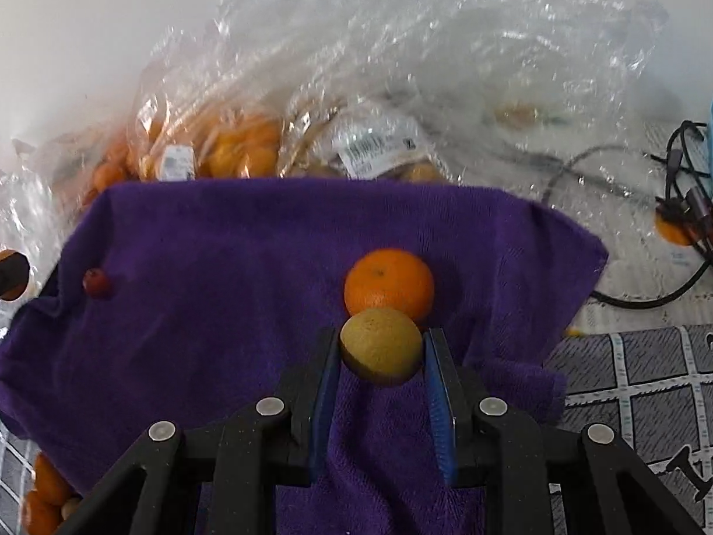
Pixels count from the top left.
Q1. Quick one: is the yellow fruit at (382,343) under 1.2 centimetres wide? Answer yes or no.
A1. no

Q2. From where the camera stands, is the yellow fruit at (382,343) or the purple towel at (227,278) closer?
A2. Should be the yellow fruit.

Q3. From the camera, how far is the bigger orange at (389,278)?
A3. About 6.0 inches from the camera.

